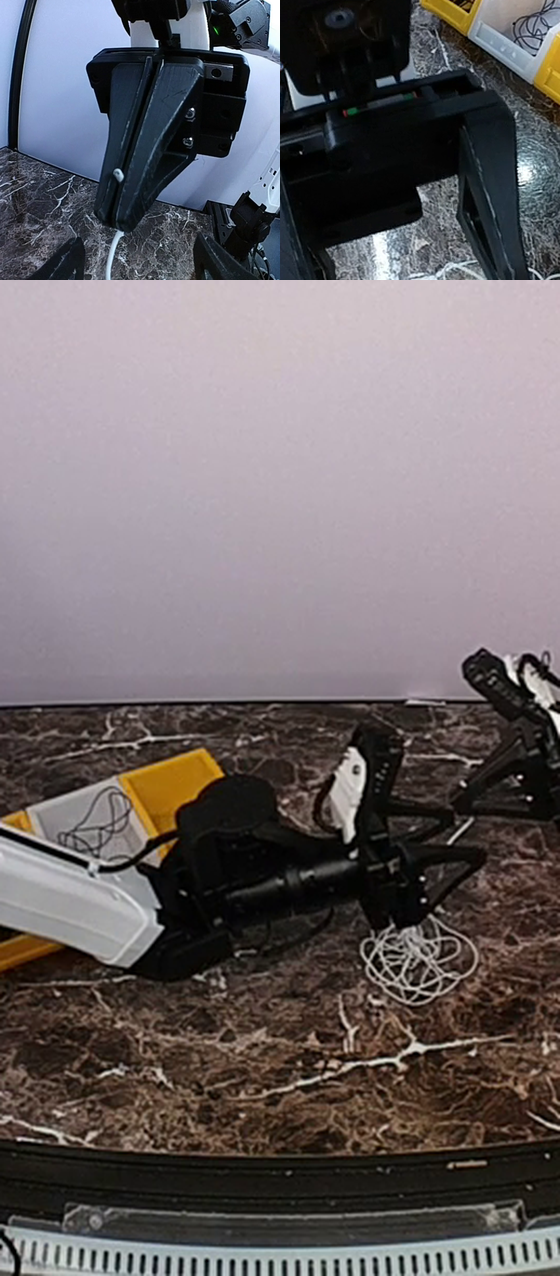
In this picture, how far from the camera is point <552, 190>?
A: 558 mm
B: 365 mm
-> B
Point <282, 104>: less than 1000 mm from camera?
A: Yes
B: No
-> A
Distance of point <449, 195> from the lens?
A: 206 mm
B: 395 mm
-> B
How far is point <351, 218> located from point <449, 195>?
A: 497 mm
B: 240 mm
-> B
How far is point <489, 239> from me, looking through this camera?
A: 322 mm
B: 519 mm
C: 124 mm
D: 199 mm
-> C
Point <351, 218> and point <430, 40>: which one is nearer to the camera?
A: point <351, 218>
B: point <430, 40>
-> A
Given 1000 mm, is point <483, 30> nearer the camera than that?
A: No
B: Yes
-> B
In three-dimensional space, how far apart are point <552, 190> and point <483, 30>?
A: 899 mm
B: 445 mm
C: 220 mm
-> C
